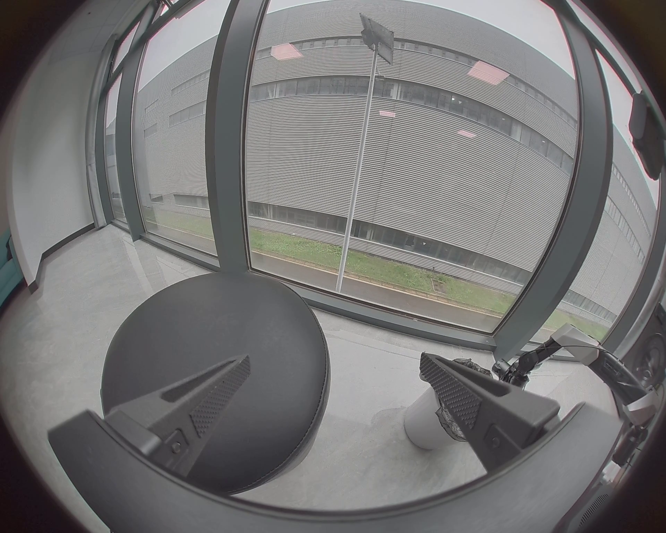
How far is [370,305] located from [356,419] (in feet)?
1.552

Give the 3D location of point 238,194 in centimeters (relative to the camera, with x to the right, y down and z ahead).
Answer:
(-40.2, -30.4, 67.1)

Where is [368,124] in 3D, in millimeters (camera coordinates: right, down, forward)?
(110, -453, 475)

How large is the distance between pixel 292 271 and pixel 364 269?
1.113 ft

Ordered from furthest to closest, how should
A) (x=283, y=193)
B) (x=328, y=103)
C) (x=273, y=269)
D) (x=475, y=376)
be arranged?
1. (x=273, y=269)
2. (x=283, y=193)
3. (x=328, y=103)
4. (x=475, y=376)

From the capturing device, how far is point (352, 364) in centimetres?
61.1

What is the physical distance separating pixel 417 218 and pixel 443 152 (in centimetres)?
23.4

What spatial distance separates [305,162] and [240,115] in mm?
336

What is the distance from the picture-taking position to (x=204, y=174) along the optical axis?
0.688 metres

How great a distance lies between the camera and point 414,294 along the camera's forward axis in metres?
0.733

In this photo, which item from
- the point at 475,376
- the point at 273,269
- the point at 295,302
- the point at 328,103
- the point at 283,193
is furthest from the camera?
the point at 273,269

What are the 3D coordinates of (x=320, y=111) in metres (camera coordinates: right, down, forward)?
(-0.046, -0.522, 0.486)

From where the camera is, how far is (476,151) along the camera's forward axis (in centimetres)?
41.8

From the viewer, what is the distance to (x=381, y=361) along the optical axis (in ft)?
2.077

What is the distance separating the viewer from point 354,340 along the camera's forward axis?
702 mm

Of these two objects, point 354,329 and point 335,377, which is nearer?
point 335,377

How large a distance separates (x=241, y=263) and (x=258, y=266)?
89mm

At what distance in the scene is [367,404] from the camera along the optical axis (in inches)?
19.29

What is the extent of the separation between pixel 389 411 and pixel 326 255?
620mm

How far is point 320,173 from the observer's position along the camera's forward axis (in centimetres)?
59.5

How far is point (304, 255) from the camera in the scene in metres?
0.782

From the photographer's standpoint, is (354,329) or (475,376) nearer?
(475,376)

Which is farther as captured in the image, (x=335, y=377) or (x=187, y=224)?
(x=187, y=224)
